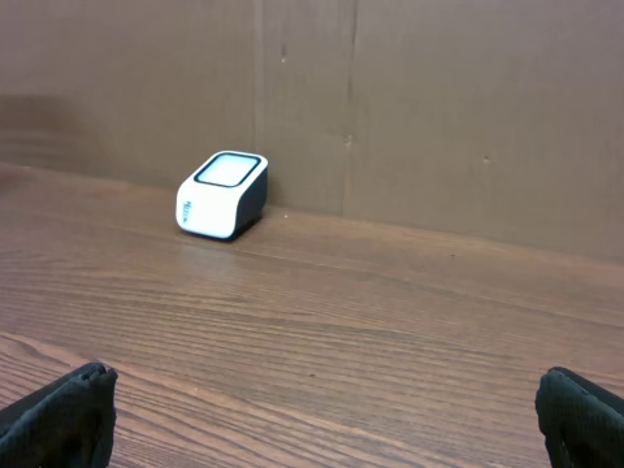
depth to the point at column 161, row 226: 60.3 centimeters.
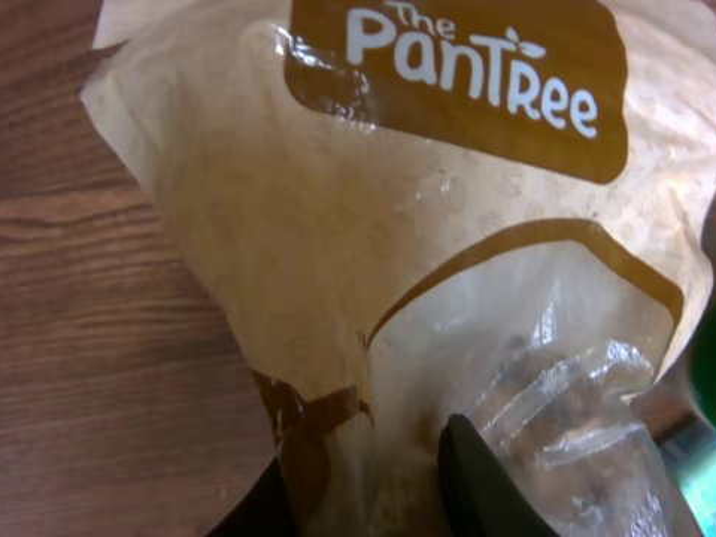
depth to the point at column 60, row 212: 20.0 centimeters.
